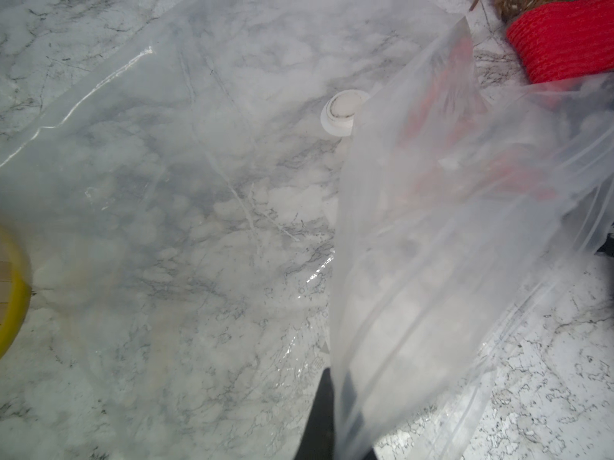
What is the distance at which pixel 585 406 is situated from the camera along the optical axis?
20.3 centimetres

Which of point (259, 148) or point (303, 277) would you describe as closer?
point (303, 277)

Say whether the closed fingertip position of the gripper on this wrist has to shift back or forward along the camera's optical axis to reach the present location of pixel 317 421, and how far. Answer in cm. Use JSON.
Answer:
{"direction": "back", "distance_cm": 2.7}

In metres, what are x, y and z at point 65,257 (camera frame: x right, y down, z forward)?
(-0.238, 0.026, 0.274)

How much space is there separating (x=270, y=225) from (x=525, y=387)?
266mm

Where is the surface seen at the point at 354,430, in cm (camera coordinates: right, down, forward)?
(1.2, 4.8, 6.5)

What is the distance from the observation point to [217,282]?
25.0 centimetres

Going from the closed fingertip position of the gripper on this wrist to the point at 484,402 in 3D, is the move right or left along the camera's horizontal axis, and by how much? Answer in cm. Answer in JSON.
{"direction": "right", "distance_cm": 14.6}

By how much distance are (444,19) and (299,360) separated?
37.8 cm

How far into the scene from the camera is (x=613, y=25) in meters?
0.230

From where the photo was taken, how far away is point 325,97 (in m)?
0.280

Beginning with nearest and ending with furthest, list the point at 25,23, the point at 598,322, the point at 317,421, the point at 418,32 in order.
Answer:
the point at 317,421
the point at 598,322
the point at 418,32
the point at 25,23

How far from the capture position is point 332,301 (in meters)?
0.237

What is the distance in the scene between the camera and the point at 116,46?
32.1 cm

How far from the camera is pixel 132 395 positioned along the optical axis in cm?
24.1

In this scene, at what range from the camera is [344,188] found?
10.11 inches

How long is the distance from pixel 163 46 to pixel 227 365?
333mm

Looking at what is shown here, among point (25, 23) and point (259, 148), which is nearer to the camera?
point (259, 148)

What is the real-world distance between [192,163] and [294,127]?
112 mm

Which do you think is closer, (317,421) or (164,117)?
(317,421)

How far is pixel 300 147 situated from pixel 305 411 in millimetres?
233

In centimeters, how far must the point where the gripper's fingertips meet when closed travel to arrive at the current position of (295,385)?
15.3

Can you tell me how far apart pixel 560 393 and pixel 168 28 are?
0.530m

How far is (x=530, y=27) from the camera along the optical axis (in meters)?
0.245

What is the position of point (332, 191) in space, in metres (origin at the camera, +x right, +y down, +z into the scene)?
(0.027, -0.036, 0.258)

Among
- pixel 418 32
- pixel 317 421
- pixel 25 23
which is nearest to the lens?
pixel 317 421

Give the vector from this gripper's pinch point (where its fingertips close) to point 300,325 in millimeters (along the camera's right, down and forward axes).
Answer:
(-12, 31, 141)
